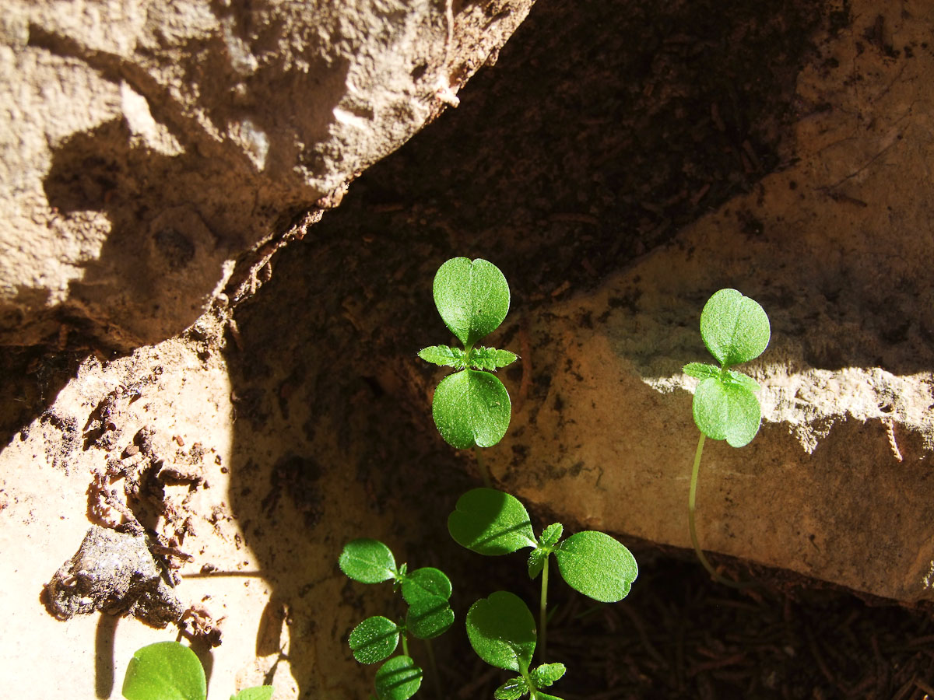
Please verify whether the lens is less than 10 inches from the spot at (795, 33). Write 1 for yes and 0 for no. 1
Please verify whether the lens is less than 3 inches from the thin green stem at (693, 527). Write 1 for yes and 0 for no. 0
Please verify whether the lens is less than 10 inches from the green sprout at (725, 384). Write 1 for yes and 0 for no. 1
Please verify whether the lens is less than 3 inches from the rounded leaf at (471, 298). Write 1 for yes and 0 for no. 0
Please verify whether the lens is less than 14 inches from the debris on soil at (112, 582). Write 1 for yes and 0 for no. 1
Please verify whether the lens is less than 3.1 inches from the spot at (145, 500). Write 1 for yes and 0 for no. 0
